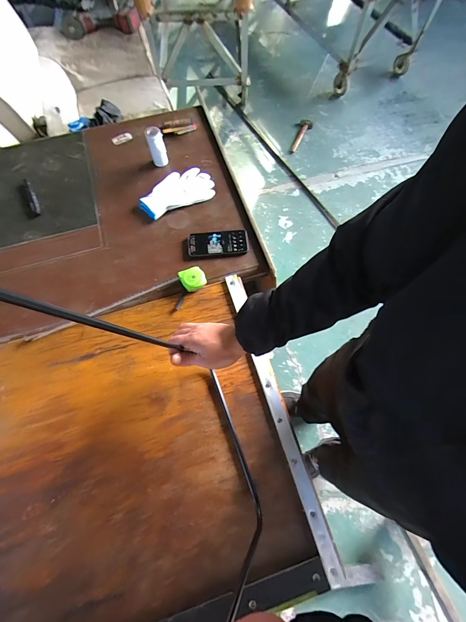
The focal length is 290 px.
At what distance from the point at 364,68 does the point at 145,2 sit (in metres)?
1.555

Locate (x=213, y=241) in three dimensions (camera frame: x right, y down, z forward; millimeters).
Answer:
(-53, -189, 768)

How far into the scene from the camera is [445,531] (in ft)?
0.913

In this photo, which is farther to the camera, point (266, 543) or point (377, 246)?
point (266, 543)

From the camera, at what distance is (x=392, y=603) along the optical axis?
1080 mm

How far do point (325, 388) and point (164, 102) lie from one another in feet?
6.010

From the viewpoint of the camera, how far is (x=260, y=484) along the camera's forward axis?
0.569 metres

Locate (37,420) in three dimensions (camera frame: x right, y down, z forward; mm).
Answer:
(-422, 234, 626)

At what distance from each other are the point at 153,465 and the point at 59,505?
0.188 m

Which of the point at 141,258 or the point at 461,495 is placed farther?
the point at 141,258

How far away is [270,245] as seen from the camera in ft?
5.499

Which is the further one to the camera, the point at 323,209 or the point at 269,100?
the point at 269,100

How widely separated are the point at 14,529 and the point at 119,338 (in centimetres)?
40.1

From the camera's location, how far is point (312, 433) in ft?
4.257

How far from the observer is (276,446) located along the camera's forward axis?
0.596m

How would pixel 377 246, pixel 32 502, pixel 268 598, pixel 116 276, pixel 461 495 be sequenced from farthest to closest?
pixel 116 276
pixel 32 502
pixel 268 598
pixel 377 246
pixel 461 495

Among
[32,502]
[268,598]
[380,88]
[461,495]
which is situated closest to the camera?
[461,495]

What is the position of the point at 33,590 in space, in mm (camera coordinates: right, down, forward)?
(-354, 496, 520)

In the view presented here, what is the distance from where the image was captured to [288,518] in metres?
0.550

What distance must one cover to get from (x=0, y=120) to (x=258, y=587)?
5.426ft

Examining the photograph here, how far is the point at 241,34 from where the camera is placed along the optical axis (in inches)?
82.86

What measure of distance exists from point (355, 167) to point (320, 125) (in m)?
0.463

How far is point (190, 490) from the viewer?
57.4cm
